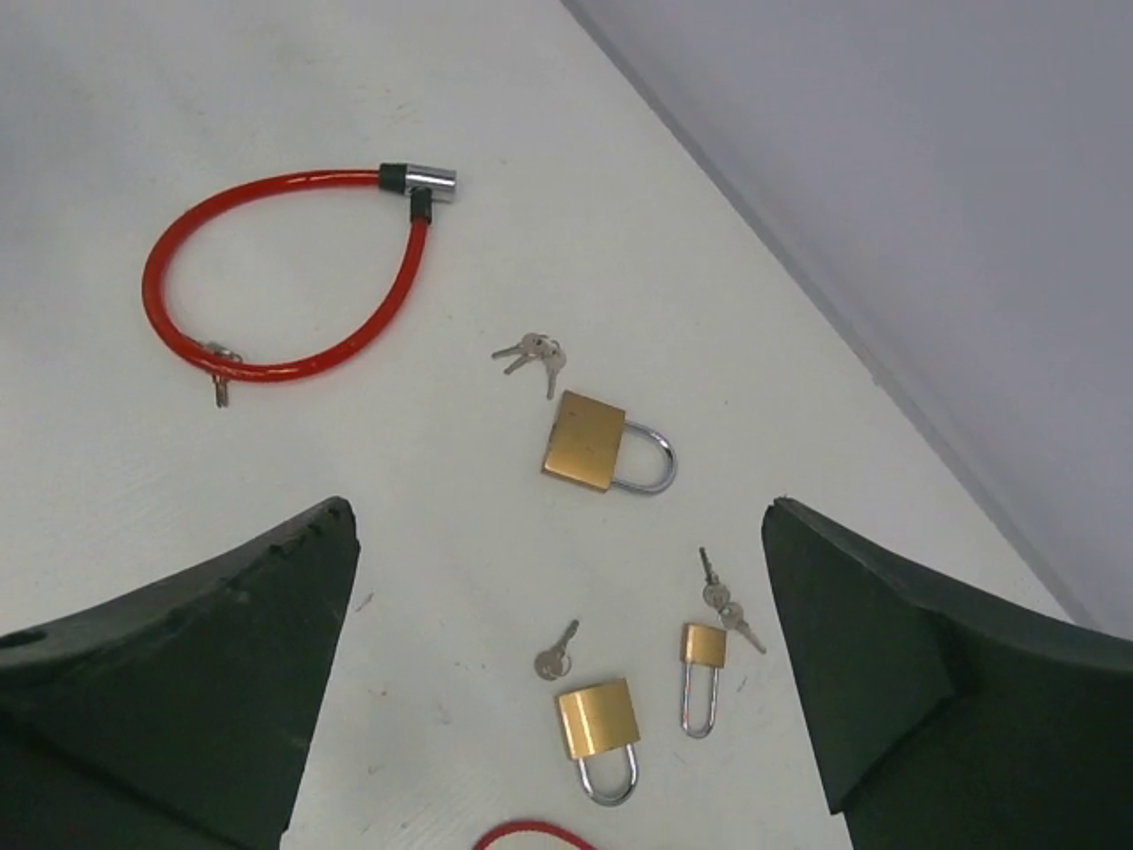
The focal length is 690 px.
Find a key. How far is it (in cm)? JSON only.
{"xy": [553, 663], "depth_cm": 45.4}
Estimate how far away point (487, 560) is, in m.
0.47
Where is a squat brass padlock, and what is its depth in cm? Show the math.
Location: (595, 716)
Endpoints: (590, 687), (618, 804)
Size in the image = sqrt((618 - 590)^2 + (804 - 687)^2) = 120 px
Real size: about 7.5 cm
Depth = focal length * real size / size in the image = 690 * 7.5 / 120 = 43.1 cm
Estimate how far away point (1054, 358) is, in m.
0.52
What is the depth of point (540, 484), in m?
0.50
